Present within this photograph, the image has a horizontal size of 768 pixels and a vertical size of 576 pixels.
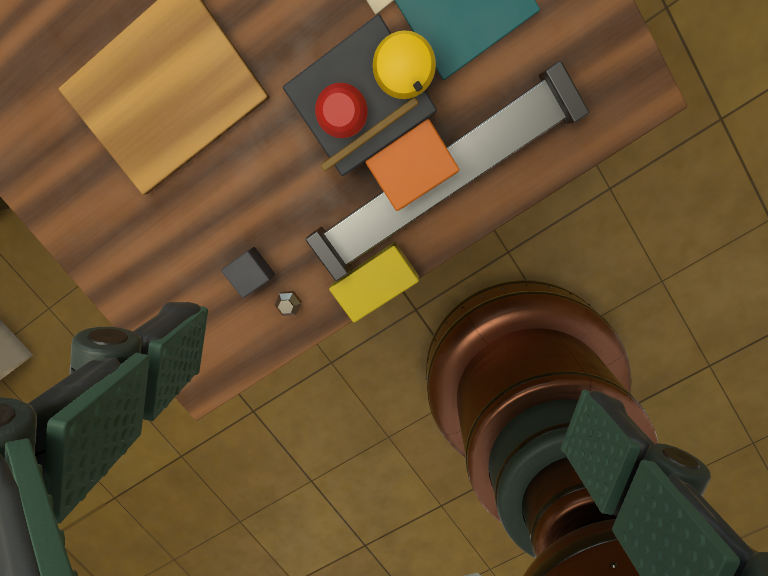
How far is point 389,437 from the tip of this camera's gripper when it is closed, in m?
1.434

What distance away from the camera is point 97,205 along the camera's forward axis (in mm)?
507

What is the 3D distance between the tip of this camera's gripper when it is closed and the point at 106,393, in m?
0.088

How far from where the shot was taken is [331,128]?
1.354ft

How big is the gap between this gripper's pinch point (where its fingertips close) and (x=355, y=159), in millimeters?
306

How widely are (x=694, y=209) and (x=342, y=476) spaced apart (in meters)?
1.269

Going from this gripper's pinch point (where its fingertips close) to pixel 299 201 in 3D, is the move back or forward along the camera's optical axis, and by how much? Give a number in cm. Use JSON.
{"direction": "forward", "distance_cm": 32.6}

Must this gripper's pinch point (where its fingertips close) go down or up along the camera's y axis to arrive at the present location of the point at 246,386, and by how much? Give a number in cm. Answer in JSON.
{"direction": "down", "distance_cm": 7.7}

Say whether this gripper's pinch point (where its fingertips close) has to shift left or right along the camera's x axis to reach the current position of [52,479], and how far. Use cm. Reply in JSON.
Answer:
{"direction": "left", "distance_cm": 6.8}

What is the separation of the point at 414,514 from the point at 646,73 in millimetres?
1497

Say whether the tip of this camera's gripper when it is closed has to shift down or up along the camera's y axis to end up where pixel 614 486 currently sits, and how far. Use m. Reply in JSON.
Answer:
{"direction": "down", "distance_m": 0.025}

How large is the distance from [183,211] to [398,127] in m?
0.236

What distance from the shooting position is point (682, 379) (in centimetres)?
143.1

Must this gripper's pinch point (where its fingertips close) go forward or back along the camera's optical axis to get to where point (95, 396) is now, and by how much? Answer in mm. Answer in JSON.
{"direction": "back", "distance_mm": 64}

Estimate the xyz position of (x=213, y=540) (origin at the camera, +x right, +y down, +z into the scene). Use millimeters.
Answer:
(-577, 855, 1689)

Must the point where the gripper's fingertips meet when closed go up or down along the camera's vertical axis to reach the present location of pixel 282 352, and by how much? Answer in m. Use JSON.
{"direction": "down", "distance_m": 0.037}

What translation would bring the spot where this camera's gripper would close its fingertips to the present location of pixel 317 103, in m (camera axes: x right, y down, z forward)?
(-0.058, -0.186, 0.245)

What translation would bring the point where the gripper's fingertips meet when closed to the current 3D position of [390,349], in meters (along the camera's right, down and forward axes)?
(0.016, 0.146, 1.284)

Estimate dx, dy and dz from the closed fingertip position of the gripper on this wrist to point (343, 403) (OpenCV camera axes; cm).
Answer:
(-12.5, 31.7, 134.3)

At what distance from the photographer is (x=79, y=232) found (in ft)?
1.694
